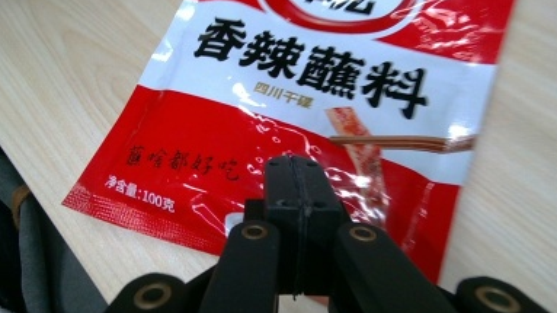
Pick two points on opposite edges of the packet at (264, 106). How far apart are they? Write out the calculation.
Real size ≈ 15.8 cm
Opposite edges: (134, 91), (477, 132)
Size in pixels = √((477 − 134)² + (132 − 91)²) = 345 px
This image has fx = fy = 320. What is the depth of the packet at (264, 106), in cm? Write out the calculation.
Depth = focal length × real size / size in pixels = 320 × 15.8 / 345 = 14.7 cm
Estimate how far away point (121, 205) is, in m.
0.140
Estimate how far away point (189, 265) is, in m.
0.140
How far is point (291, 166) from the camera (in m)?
0.093
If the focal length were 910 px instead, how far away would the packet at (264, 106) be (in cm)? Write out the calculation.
Depth = focal length × real size / size in pixels = 910 × 15.8 / 345 = 41.7 cm
